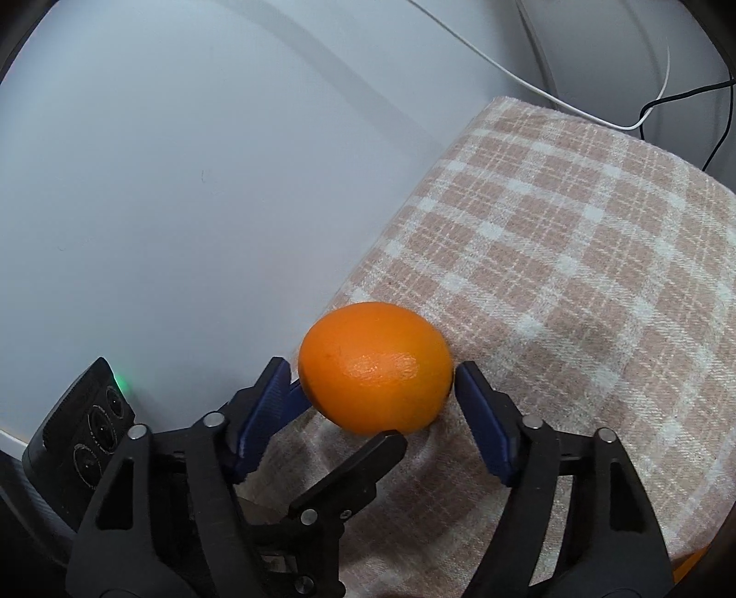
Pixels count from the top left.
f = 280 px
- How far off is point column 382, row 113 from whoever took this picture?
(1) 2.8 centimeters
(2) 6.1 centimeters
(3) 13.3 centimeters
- 3
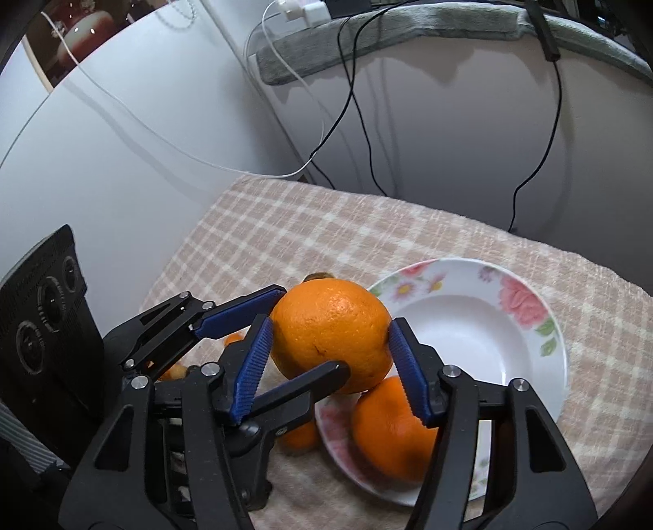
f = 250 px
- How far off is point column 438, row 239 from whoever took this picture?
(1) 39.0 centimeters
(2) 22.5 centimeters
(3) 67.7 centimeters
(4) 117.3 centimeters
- 2
